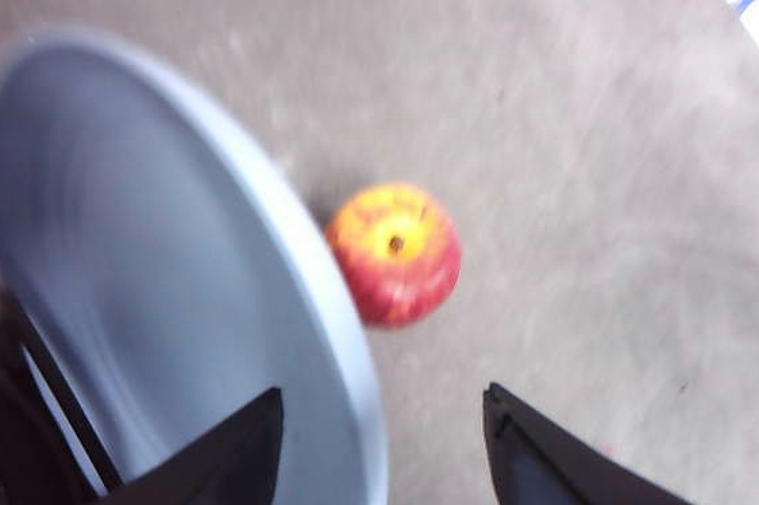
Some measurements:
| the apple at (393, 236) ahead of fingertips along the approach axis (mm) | 175 |
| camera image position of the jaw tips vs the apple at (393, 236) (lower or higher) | lower |
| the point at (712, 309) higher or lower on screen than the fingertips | higher |
